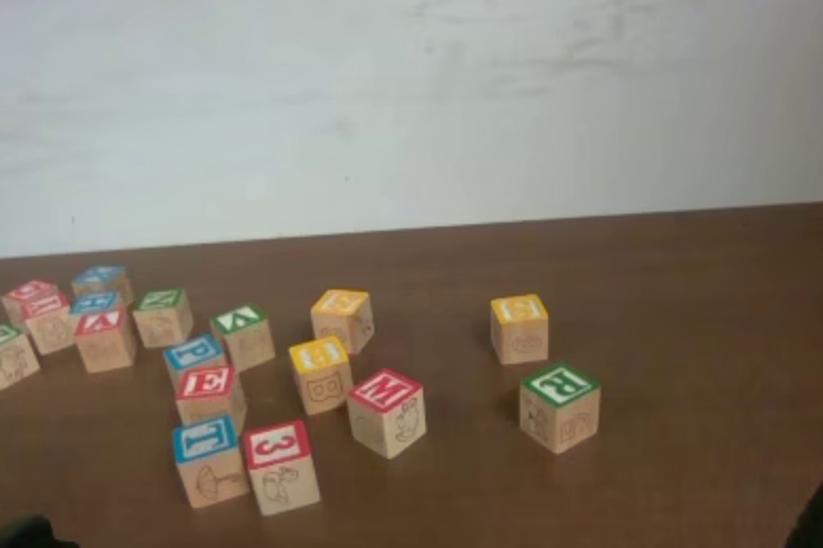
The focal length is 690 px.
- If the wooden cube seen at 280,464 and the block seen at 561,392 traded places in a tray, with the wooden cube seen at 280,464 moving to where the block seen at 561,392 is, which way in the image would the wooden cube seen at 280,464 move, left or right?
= right
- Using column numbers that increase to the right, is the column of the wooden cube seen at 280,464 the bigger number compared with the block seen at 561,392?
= no
